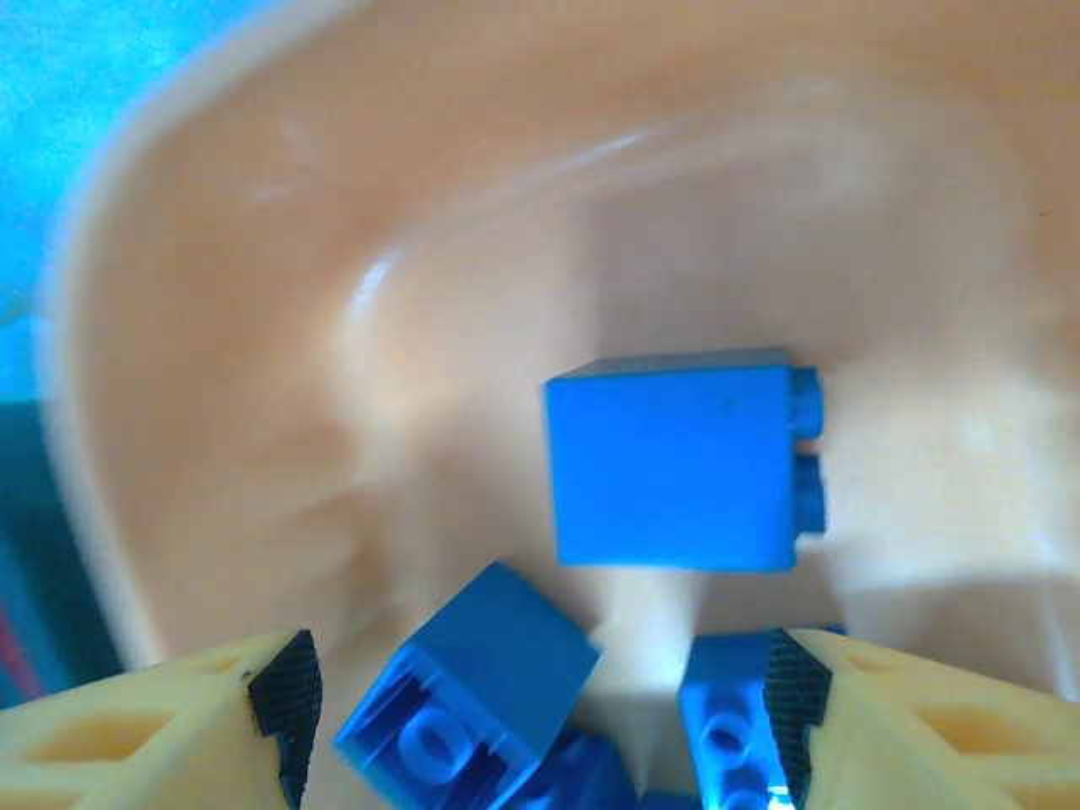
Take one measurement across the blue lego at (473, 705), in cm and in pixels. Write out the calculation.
Real size ≈ 3.2 cm
Edges: (403, 644), (539, 763)
Size in pixels = √((539 − 403)² + (763 − 644)²) = 181 px
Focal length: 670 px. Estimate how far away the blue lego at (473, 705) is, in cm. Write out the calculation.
Depth = focal length × real size / size in pixels = 670 × 3.2 / 181 = 11.8 cm
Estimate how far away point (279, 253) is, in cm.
13.6
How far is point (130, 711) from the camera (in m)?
0.07
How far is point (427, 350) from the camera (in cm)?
15.2
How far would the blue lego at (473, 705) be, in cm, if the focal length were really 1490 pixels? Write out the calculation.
Depth = focal length × real size / size in pixels = 1490 × 3.2 / 181 = 26.3 cm
